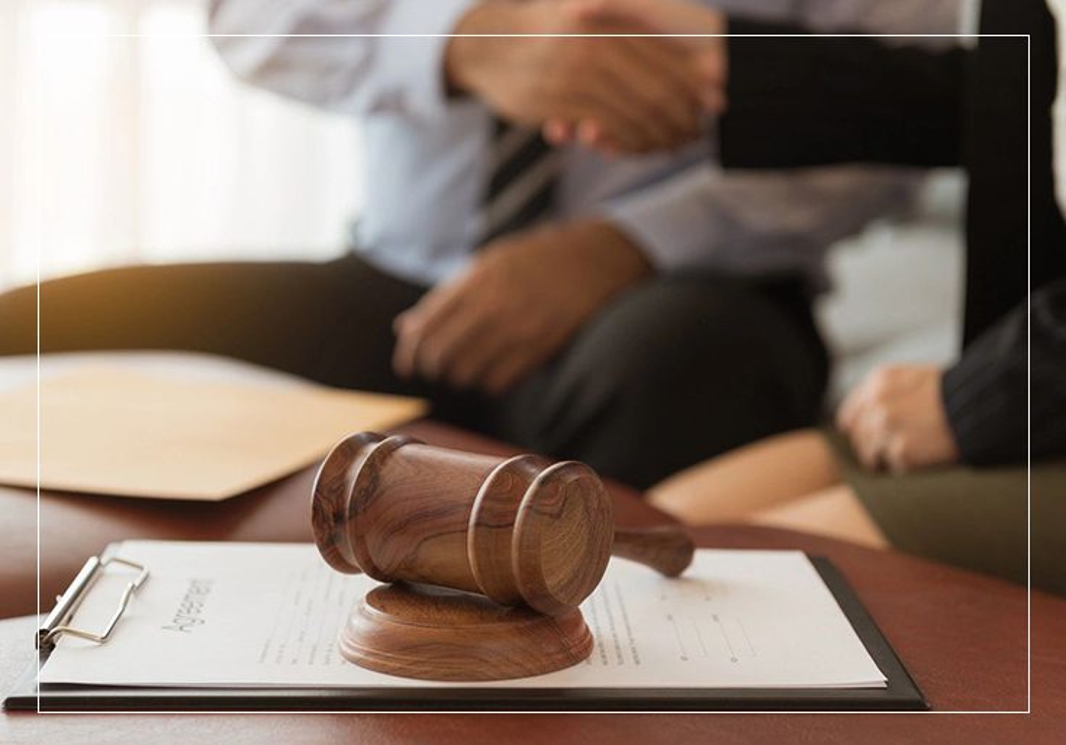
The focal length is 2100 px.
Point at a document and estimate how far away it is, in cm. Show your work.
Position in the image: (313, 605)
Opposite edges: (76, 622), (859, 639)
Apparent size = sqrt((859 - 76)^2 + (639 - 622)^2) = 783 px
Actual size: about 28.5 cm
Depth = focal length * actual size / apparent size = 2100 * 28.5 / 783 = 76.4 cm
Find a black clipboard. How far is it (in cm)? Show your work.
Position in the image: (498, 702)
Opposite edges: (5, 702), (911, 680)
Apparent size = sqrt((911 - 5)^2 + (702 - 680)^2) = 906 px
Actual size: about 30.5 cm
Depth = focal length * actual size / apparent size = 2100 * 30.5 / 906 = 70.7 cm
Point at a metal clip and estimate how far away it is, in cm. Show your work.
Position in the image: (80, 594)
Opposite edges: (38, 644), (137, 563)
Apparent size = sqrt((137 - 38)^2 + (644 - 563)^2) = 128 px
Actual size: about 4.6 cm
Depth = focal length * actual size / apparent size = 2100 * 4.6 / 128 = 75.5 cm
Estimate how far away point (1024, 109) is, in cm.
83.1
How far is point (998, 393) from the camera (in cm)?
101.6
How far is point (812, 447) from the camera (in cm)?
111.7
